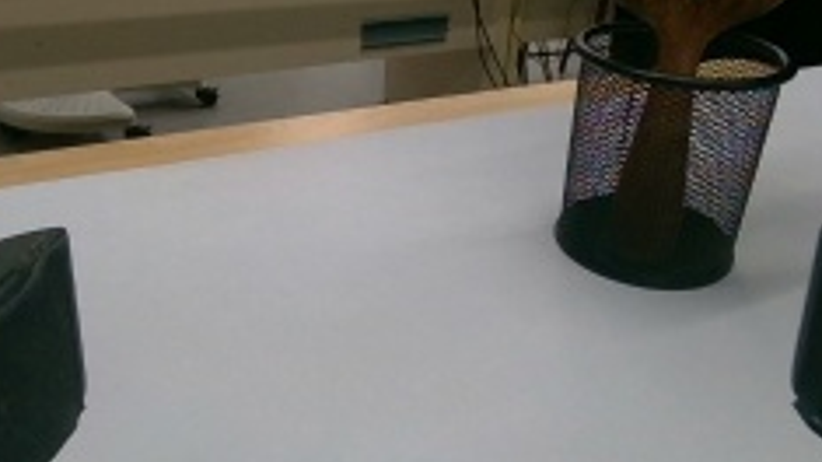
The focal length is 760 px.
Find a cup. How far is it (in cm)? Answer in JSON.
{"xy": [659, 173], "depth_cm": 31.4}
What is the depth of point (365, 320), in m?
0.309
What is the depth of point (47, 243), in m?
0.086
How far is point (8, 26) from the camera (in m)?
1.321
